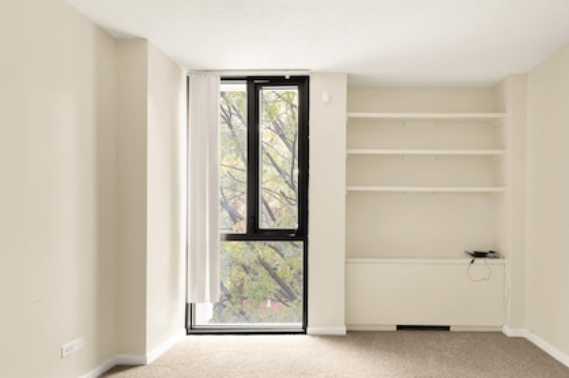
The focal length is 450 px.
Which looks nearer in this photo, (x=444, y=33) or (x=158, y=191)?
(x=444, y=33)

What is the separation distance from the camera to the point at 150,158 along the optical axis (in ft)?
12.5

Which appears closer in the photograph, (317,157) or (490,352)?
(490,352)

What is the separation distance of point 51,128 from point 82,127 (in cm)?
37

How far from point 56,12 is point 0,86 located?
77 cm

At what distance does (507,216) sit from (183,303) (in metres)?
3.33

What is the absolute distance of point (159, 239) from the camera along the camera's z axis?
396 centimetres

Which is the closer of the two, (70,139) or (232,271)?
(70,139)

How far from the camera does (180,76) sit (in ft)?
14.8

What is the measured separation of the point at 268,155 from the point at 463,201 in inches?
85.2

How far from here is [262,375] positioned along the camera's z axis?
3271mm

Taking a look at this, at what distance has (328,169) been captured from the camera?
4373 mm

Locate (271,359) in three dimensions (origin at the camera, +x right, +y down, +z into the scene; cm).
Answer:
(-10, 142, 364)

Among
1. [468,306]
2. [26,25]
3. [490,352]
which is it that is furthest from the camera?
[468,306]

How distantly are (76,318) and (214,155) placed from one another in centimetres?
193

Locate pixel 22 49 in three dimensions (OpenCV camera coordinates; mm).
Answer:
(-1448, -771, 2780)

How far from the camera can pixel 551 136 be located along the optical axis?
3647mm

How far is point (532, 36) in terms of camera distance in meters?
3.29

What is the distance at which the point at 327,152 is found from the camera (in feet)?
14.4

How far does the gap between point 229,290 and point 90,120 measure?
6.75ft

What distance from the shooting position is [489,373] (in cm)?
310

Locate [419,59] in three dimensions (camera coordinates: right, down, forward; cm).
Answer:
(121, -114, 390)

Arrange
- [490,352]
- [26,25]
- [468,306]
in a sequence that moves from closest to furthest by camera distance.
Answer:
[26,25] → [490,352] → [468,306]
